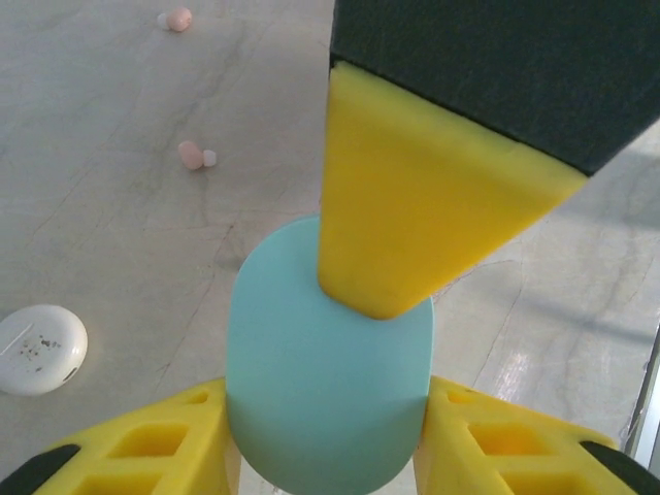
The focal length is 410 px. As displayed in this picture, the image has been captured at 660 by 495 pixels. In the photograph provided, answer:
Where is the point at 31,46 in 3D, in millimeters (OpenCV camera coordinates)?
(-237, -164, 325)

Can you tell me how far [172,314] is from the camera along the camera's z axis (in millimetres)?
250

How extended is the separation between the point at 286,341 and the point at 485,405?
3.8 cm

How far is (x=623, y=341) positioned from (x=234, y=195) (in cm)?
28.1

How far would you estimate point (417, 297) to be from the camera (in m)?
0.067

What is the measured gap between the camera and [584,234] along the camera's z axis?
0.296m

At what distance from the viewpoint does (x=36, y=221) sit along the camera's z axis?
26.7cm

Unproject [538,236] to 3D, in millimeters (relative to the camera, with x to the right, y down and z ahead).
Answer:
(156, -9, 292)

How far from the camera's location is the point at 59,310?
230mm

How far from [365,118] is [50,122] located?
0.333 meters

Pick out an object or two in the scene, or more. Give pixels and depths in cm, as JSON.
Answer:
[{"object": "pale veined desk", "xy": [103, 242], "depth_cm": 26.4}]

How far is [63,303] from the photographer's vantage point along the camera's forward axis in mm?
247

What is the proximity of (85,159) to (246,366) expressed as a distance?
0.276 m

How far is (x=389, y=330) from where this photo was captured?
76mm

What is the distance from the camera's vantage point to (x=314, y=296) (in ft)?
0.250

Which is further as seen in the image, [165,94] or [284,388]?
[165,94]

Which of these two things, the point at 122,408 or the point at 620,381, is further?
the point at 620,381

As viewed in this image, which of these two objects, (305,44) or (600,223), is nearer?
(600,223)
